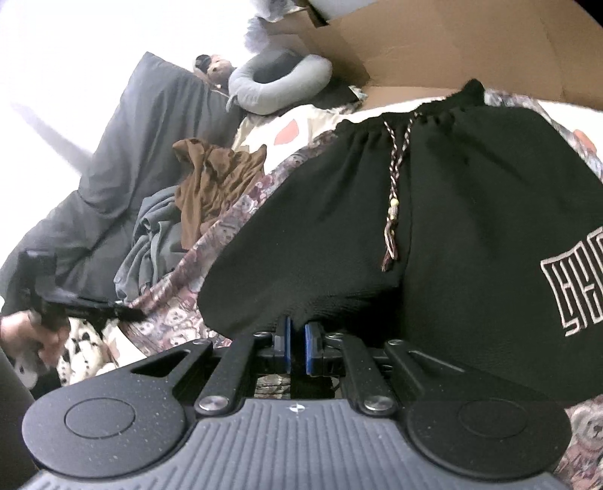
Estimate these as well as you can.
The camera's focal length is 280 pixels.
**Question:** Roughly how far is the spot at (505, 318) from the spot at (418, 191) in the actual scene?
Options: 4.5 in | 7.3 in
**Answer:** 7.3 in

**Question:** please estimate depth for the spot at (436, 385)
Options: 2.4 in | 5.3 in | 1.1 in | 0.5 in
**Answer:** 2.4 in

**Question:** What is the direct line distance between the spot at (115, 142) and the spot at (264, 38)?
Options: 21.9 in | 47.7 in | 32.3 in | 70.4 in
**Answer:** 21.9 in

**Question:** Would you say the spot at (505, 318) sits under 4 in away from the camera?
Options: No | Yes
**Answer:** No

